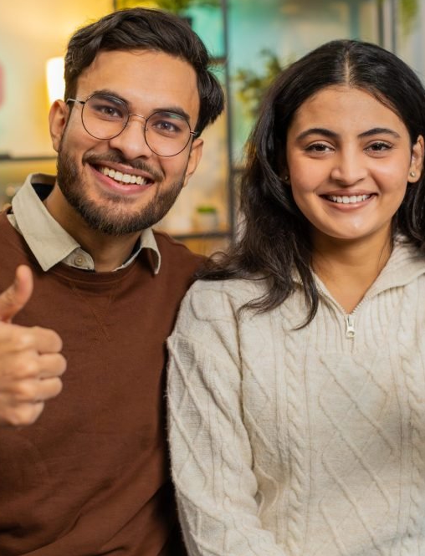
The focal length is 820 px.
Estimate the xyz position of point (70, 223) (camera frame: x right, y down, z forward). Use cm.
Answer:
(-29, -11, 169)

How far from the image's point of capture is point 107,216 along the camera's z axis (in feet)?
5.35

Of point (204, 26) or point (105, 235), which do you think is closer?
point (105, 235)

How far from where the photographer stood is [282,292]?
168 cm

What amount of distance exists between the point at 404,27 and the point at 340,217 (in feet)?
10.7

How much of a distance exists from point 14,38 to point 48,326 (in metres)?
3.20

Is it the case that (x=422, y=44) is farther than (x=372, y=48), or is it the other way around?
(x=422, y=44)

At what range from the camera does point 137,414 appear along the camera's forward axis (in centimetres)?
162

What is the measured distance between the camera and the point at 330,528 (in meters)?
1.55

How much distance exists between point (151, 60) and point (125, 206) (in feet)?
1.00

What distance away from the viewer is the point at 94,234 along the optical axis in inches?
65.6

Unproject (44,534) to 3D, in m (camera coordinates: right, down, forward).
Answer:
(-0.31, 0.48, 1.53)

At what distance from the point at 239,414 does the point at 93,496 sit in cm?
32

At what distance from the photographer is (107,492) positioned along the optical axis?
158cm

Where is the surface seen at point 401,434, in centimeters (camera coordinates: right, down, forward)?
(36, 30, 156)

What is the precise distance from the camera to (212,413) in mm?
1613

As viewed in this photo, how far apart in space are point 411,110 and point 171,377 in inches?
28.6

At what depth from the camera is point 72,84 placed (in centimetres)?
176

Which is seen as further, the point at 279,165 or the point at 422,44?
the point at 422,44

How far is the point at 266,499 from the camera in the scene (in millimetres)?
1626

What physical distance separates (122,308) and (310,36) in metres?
3.50
